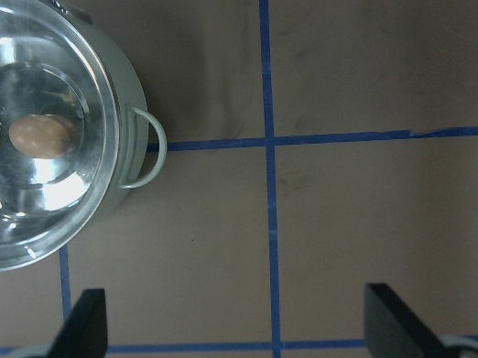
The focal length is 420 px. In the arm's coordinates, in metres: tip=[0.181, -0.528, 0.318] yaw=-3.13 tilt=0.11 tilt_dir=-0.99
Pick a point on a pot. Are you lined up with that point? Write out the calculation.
Pot: pixel (27, 124)
Going straight down, the gripper lands at: (229, 190)
Error right in the image ≈ -0.186 m
Error up in the image ≈ 0.075 m
Image right, in the arm's axes = (cos(yaw), sin(yaw)) = (cos(-3.13), sin(-3.13)) = (-1.000, -0.012)
Image up, in the arm's axes = (-sin(yaw), cos(yaw)) = (0.012, -1.000)
Move = error right × image right + error up × image up = -0.186 × (-1.000, -0.012) + 0.075 × (0.012, -1.000) = (0.187, -0.073) m
Goal = tip + move = (0.181, -0.528) + (0.187, -0.073) = (0.368, -0.601) m
Distance to move = √(0.187² + (-0.073)²) = 0.201 m
Lined up (within 0.02 m)? 0.201 ≥ 0.02, so no
